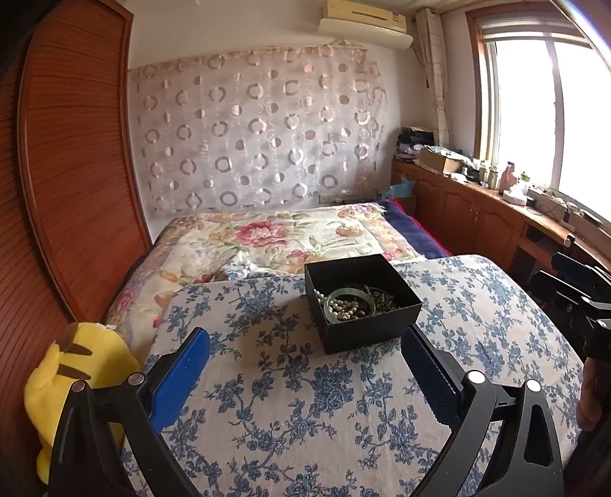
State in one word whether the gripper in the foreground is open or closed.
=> Open
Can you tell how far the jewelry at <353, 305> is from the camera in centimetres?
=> about 32 cm
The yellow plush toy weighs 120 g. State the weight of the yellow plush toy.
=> 120 g
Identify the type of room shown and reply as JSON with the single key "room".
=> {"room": "bedroom"}
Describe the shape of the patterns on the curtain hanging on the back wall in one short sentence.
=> The patterns are round, with many of them shaped like rings.
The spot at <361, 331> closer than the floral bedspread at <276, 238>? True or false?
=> true
